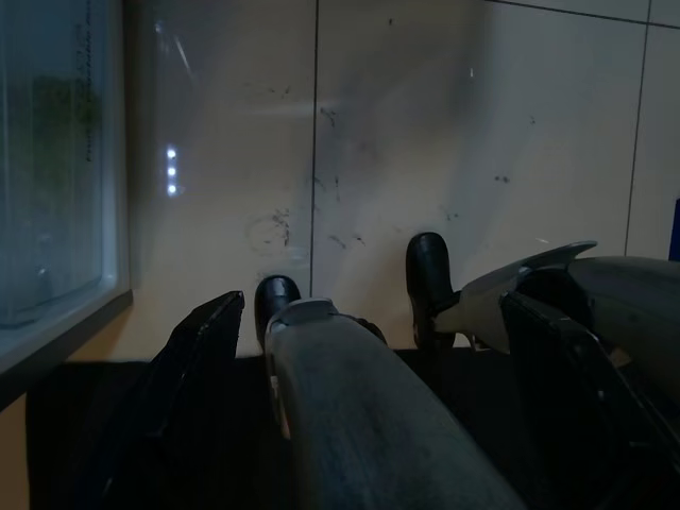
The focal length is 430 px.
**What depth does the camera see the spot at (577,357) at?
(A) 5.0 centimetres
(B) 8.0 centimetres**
(B) 8.0 centimetres

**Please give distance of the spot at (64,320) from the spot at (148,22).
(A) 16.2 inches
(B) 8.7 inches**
(A) 16.2 inches

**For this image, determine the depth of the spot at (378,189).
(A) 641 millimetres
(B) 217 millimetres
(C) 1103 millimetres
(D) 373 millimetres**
(A) 641 millimetres

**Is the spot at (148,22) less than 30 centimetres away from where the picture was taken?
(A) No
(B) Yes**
(A) No

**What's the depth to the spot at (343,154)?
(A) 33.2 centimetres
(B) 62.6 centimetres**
(B) 62.6 centimetres

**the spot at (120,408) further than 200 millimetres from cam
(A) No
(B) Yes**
(A) No

